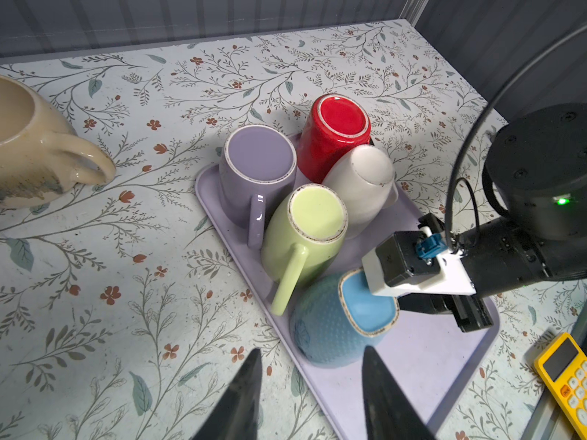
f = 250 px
In the camera's view, shifting the gripper which way, left or right, would widen the sideways gap to the tan mug at (26, 158)? Return JSON.
=> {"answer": "right"}
Going from the top of the image toward the bottom, which do you get to later: the white mug at (361, 176) or the blue mug at (342, 319)? Return JSON.
=> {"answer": "the blue mug"}
Moving your eyes upward from the bottom of the picture, which do you hit first: the blue mug at (342, 319) or the tan mug at (26, 158)? Return JSON.
=> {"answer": "the blue mug"}
Which of the blue mug at (342, 319) or the tan mug at (26, 158) could be slid right, as the camera sees it, without getting any closer to the other? Return JSON.
=> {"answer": "the blue mug"}
If the gripper's lateral error is its position minus the white mug at (361, 176)'s, with rightward positive in the camera view, is that error negative or positive? Return JSON.
=> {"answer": "negative"}
